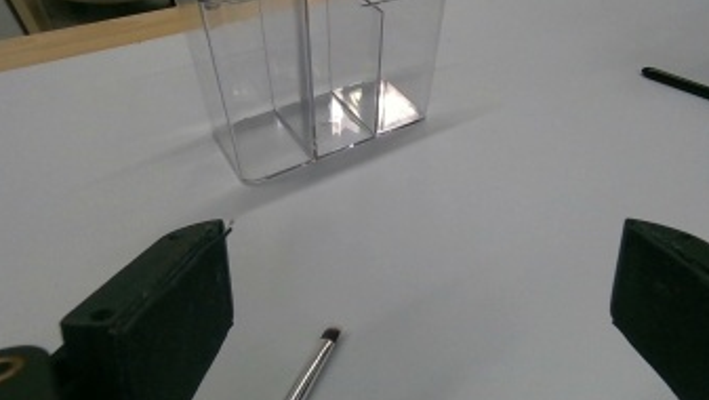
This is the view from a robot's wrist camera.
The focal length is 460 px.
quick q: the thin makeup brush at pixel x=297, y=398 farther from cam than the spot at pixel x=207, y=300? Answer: Yes.
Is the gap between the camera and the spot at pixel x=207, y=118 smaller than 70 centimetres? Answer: Yes.
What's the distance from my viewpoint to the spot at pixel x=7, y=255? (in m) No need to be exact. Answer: 0.22
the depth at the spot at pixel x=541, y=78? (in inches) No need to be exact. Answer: 13
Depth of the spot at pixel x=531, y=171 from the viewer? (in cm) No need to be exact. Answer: 27
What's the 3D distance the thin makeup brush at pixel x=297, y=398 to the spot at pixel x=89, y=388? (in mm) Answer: 122
